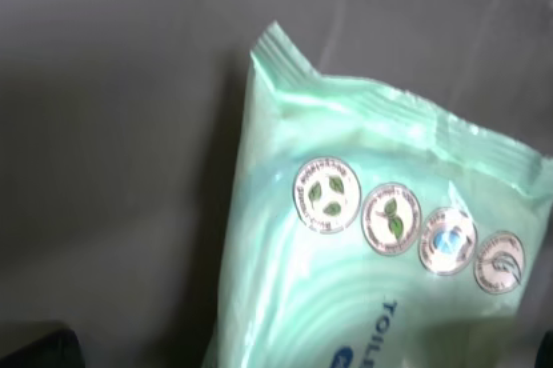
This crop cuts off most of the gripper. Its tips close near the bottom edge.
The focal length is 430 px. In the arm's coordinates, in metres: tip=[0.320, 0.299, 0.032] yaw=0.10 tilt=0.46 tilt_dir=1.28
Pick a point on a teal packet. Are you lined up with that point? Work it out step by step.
Teal packet: at (392, 206)
Going straight down, the gripper lands at: (295, 356)
Error right in the picture ≈ 0.018 m
Error up in the picture ≈ 0.033 m
Picture right, in the arm's axes = (cos(yaw), sin(yaw)) = (cos(0.10), sin(0.10)) = (0.995, 0.100)
Picture up, in the arm's axes = (-sin(yaw), cos(yaw)) = (-0.100, 0.995)
Move = error right × picture right + error up × picture up = 0.018 × (0.995, 0.100) + 0.033 × (-0.100, 0.995) = (0.015, 0.035) m
Target = tip + move = (0.320, 0.299) + (0.015, 0.035) = (0.335, 0.334) m
Distance to move = √(0.015² + 0.035²) = 0.038 m
Lined up (within 0.02 m)? 0.038 ≥ 0.02, so no
